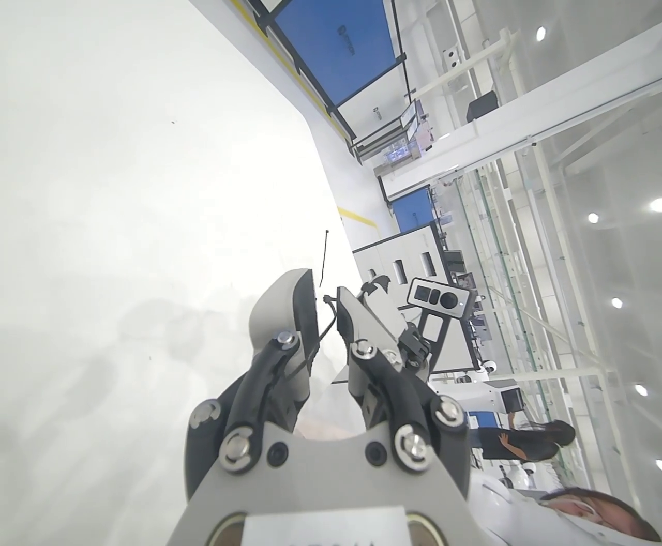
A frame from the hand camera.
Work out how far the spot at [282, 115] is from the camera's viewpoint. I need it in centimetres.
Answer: About 46.1 centimetres.
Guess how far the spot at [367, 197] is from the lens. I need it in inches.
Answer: About 134.1 inches.
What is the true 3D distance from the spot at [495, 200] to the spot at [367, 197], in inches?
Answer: About 98.3 inches.
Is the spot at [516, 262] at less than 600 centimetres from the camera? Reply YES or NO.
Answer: YES.
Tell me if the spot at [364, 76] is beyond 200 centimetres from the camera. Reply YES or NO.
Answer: YES.
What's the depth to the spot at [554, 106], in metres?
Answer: About 2.561 metres.
